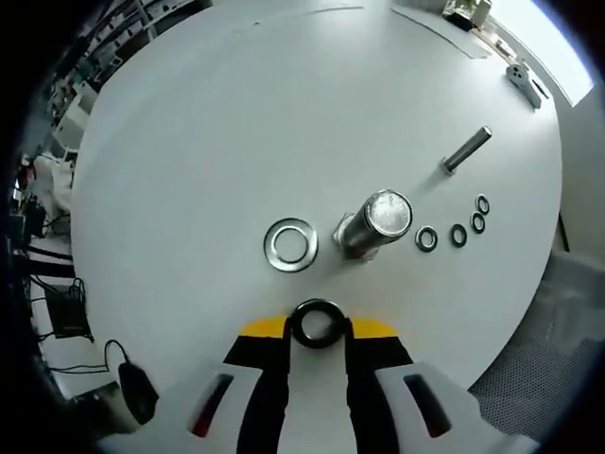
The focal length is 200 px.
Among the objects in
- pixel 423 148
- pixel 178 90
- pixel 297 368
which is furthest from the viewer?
pixel 178 90

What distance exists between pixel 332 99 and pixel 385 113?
5.1 centimetres

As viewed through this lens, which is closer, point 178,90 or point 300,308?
point 300,308

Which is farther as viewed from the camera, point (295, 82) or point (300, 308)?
point (295, 82)

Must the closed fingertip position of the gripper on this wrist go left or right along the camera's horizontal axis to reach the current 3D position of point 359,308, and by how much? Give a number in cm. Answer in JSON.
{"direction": "right", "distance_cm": 3.4}

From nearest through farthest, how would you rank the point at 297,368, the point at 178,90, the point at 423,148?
the point at 297,368 → the point at 423,148 → the point at 178,90

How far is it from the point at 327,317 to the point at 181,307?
0.381 ft

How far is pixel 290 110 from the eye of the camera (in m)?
0.156

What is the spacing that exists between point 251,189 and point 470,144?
0.553 ft

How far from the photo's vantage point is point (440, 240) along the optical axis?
133 mm

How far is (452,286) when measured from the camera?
0.415 ft

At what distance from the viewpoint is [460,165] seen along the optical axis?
14.5 centimetres

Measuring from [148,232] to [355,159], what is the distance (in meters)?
0.194

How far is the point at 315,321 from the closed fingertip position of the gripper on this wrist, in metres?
0.012

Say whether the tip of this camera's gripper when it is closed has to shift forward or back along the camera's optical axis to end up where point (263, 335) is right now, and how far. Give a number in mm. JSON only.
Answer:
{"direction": "back", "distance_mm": 41}

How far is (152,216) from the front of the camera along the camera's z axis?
0.141 metres

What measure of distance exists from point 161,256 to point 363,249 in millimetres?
161

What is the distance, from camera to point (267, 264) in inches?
5.23

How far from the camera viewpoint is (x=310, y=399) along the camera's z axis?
113 mm

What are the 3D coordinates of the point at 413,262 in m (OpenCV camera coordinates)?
(0.072, 0.024, 0.131)

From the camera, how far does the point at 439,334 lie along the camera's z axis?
12.0 centimetres

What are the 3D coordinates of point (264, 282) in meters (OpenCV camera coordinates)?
(-0.034, 0.036, 0.131)

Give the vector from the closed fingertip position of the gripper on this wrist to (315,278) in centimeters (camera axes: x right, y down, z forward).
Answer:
(0.3, -1.8, 0.6)

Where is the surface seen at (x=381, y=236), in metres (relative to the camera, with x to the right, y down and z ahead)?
(0.025, 0.003, 0.071)

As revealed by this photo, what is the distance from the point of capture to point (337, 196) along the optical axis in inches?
5.53

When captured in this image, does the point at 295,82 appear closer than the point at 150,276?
No

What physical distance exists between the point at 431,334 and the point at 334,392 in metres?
0.087
